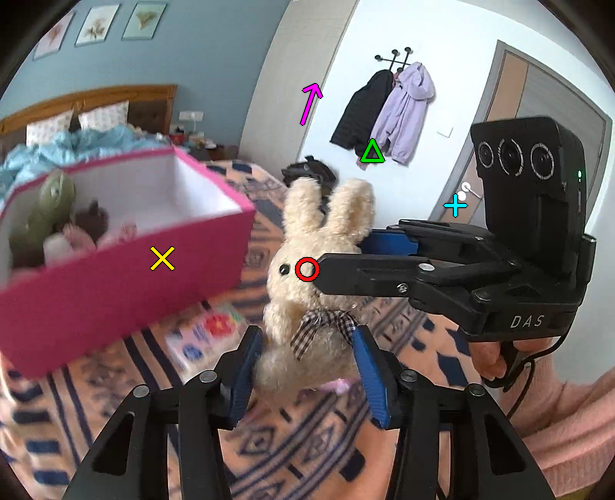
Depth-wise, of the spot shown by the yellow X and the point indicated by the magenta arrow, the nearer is the spot shown by the yellow X.
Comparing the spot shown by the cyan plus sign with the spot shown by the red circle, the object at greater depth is the spot shown by the cyan plus sign.
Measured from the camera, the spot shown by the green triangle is 136 cm away.
